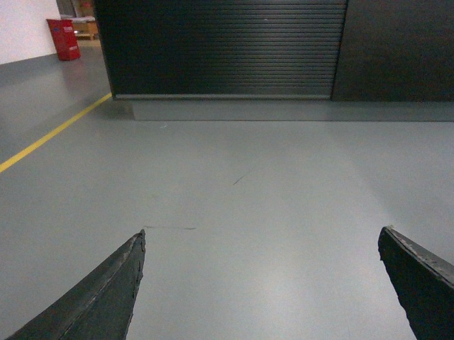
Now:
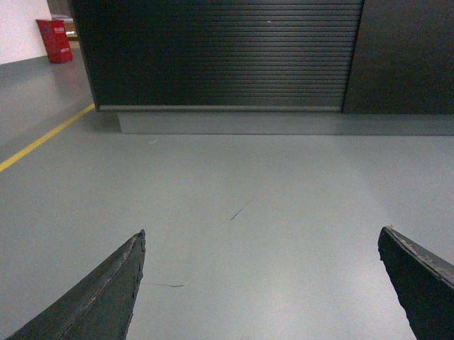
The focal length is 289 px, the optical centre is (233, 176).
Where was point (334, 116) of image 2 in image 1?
[324, 103]
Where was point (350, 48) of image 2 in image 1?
[337, 43]
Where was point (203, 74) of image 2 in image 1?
[208, 65]
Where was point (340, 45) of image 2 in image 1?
[328, 40]
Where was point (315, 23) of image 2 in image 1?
[306, 21]
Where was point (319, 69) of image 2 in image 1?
[310, 61]
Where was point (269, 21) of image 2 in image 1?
[265, 19]
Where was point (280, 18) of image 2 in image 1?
[275, 17]
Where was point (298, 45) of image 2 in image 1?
[291, 40]
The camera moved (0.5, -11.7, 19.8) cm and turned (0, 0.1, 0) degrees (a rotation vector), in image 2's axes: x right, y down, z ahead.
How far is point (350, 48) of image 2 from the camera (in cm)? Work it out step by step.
Same point in image 1: (337, 43)
Lens distortion: small
With the camera's turn undone = (337, 43) rotated by (0, -0.1, 0) degrees = (336, 43)
Shift in x = 336 − 350 = -14 px
Pixels from centre = 336 − 233 = 103 px
Depth = (focal length × move right − pixels from centre × move ahead) ÷ shift = (289 × 0.5 − 103 × 19.8) ÷ (-14) = (144.5 − 2039.4) ÷ (-14) = -1894.9 ÷ (-14) = 135.3 cm
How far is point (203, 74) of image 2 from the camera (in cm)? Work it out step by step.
Same point in image 1: (208, 65)
Lens distortion: small
With the camera's turn undone = (208, 65) rotated by (0, -0.1, 0) degrees = (207, 65)
Shift in y = 65 − 74 = -9 px, too small to triangulate
Estimated depth ≈ 145.4 cm
